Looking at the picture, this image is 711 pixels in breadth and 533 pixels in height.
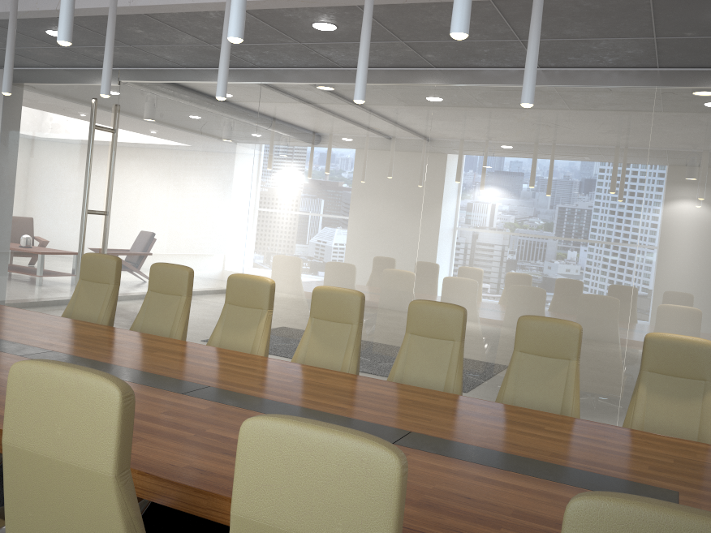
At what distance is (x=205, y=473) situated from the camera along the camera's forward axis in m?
2.74

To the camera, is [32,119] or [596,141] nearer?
[596,141]

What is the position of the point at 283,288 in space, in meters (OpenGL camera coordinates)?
(-0.77, -0.23, -7.73)

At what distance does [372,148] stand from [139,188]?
3.03 m

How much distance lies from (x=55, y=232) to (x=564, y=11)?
681cm

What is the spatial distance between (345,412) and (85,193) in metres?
5.98

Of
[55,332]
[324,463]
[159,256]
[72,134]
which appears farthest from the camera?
[72,134]

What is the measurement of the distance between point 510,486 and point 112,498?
1.65 metres

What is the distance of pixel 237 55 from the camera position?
7299 mm

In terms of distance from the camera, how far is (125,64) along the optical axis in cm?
835

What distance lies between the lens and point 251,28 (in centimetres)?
620

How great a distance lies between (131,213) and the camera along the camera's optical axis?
8.58m

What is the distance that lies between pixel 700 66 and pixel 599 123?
906mm

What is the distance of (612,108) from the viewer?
636cm

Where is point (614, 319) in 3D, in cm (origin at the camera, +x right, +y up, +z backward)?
(227, -46, -638)

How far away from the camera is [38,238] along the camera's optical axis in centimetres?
920

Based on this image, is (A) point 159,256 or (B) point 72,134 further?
(B) point 72,134

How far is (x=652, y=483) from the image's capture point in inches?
126

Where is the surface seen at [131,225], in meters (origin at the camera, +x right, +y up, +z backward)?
(-2.68, 0.50, -8.58)

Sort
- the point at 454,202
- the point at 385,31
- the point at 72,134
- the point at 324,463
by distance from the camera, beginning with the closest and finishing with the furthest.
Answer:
the point at 324,463
the point at 385,31
the point at 454,202
the point at 72,134

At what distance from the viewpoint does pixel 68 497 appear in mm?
2048

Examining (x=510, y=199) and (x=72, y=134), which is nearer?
(x=510, y=199)

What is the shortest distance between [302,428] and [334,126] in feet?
19.8
